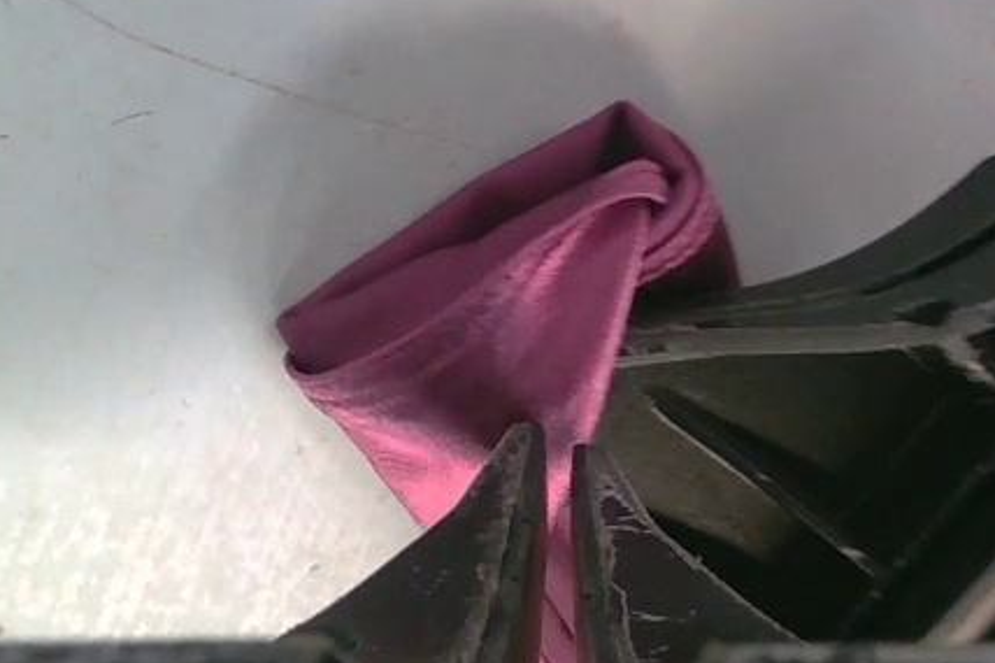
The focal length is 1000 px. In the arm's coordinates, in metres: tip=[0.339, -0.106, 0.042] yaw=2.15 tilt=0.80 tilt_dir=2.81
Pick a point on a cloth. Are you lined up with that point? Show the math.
Cloth: at (452, 340)
Spot straight below the gripper: (421, 379)
Offset right in the image ≈ -0.008 m, ignoring height (the point only appears right of the landing spot because of the viewpoint)
Offset up in the image ≈ 0.019 m
Image right, in the arm's axes = (cos(yaw), sin(yaw)) = (cos(2.15), sin(2.15)) = (-0.547, 0.837)
Image up, in the arm's axes = (-sin(yaw), cos(yaw)) = (-0.837, -0.547)
Move = offset right × image right + offset up × image up = -0.008 × (-0.547, 0.837) + 0.019 × (-0.837, -0.547) = (-0.012, -0.017) m
New position = tip + move = (0.339, -0.106) + (-0.012, -0.017) = (0.327, -0.123) m
Distance to move = √((-0.012)² + (-0.017)²) = 0.021 m
Lined up (within 0.02 m)? 0.021 ≥ 0.02, so no
